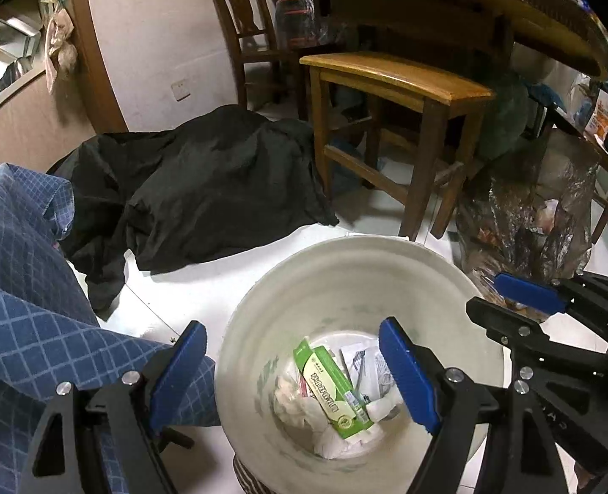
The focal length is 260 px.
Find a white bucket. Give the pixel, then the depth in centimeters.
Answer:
(248, 329), 23.0 centimeters

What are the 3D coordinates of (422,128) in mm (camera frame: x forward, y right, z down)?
(347, 186, -187)

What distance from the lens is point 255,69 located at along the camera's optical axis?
1.221 meters

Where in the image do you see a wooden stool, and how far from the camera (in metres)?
[400,89], 0.333 metres

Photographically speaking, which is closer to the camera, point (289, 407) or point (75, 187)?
point (289, 407)

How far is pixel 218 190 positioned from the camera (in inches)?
24.00

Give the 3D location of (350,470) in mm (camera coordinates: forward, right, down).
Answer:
(210, 56, 254)

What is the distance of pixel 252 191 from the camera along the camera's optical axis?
66.8cm

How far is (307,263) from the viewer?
9.97 inches

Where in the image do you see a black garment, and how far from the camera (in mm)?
[206, 189], 593 mm

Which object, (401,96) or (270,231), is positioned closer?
(401,96)

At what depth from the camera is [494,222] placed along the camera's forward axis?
1.595 ft

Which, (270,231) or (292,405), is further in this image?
(270,231)

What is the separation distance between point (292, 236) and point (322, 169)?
20.2 cm

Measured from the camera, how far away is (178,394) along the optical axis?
78 mm

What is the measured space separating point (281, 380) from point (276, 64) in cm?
159.1

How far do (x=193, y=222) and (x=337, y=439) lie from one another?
1.781 ft

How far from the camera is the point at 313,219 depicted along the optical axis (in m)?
0.742

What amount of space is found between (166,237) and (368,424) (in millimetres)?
580

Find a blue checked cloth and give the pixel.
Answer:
[8, 274]

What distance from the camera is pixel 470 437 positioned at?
0.043 metres
